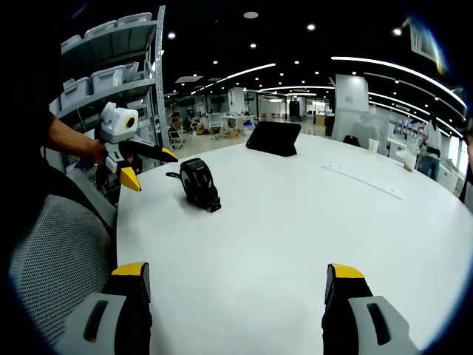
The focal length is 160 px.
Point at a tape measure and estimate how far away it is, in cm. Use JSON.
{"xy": [197, 182], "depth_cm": 27.6}
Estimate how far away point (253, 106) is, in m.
5.000
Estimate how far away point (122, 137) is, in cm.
23.7
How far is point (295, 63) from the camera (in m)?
3.190
